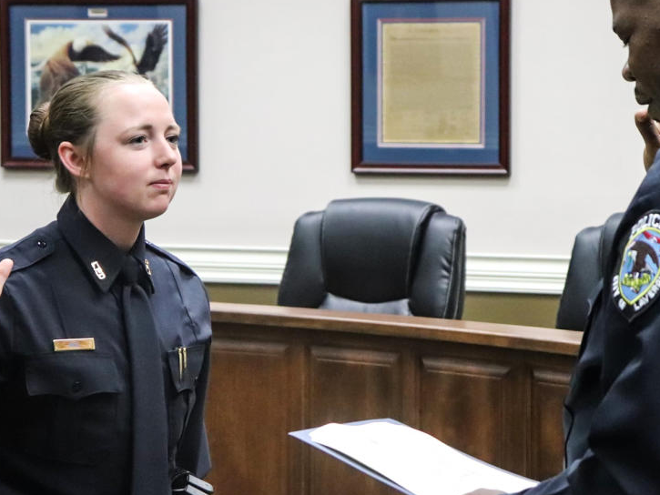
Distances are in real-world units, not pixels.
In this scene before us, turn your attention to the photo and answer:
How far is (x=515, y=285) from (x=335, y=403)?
1795mm

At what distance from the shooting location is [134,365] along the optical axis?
1753 mm

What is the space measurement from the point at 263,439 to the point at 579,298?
102 centimetres

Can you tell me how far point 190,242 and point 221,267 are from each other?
0.19 metres

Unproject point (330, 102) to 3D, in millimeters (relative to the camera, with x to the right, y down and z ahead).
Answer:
(4, -628, 4877)

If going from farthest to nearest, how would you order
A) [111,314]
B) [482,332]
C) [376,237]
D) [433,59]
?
1. [433,59]
2. [376,237]
3. [482,332]
4. [111,314]

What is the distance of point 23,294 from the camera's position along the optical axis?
5.67ft

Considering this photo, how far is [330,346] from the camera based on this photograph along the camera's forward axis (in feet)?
10.3

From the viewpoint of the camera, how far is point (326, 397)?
3131 mm

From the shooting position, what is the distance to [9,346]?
1.70 meters

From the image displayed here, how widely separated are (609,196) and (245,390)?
2.12 meters

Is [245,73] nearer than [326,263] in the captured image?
No

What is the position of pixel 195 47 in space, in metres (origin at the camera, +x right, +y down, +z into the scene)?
(-0.59, -0.87, 4.92)

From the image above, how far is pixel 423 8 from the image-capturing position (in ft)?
15.6

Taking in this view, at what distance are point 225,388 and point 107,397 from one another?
59.5 inches

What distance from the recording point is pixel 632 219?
1131mm

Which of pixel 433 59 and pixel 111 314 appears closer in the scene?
pixel 111 314

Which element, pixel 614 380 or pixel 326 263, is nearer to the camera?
pixel 614 380

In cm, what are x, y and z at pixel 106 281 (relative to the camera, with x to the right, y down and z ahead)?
(-35, 5, 179)

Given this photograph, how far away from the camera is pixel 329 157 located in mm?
4899

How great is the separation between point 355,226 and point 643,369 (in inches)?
108

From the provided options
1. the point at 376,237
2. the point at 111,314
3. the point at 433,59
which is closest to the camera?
the point at 111,314

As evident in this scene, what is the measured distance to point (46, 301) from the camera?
68.7 inches
